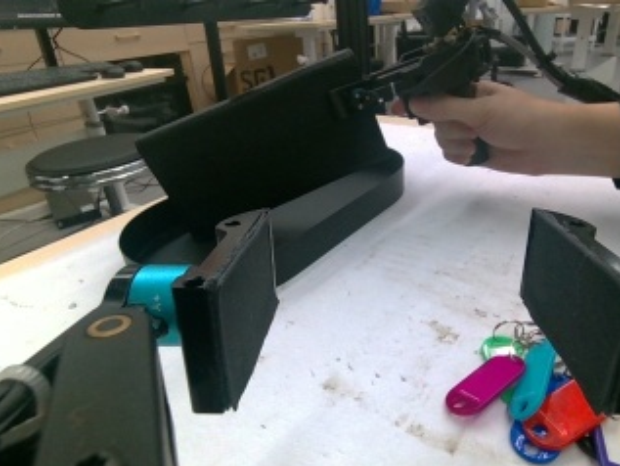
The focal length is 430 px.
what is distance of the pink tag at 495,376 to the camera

It's about 0.212 m away.

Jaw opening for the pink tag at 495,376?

0.017 m or so.

